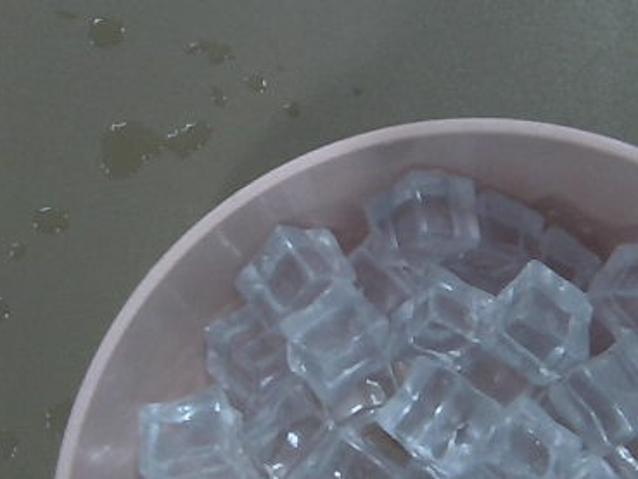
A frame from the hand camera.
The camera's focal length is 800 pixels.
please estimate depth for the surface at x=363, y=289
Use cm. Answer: 22.2
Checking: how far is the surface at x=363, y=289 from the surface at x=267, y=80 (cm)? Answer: 10.9
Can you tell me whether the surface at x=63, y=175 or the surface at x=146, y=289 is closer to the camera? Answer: surface at x=146, y=289
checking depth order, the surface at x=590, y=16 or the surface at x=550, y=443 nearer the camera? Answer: surface at x=550, y=443
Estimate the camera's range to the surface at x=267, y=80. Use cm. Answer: 29.7
